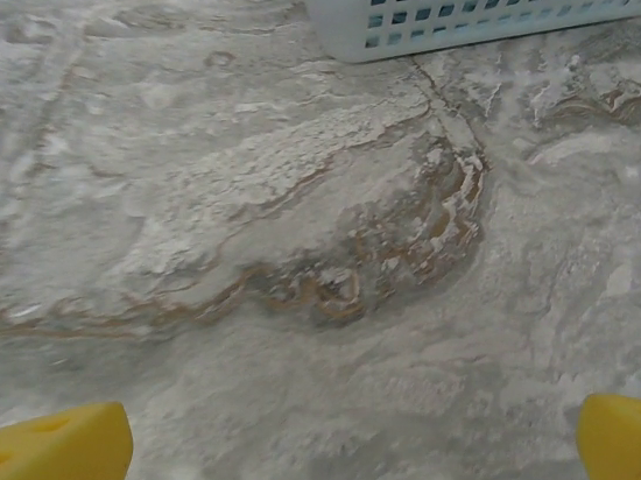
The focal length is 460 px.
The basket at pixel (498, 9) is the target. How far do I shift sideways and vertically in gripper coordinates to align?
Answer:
right by 6.5 cm, up by 8.2 cm
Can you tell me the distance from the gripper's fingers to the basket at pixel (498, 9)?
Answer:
18.8 cm
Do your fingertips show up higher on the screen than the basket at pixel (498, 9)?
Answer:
no
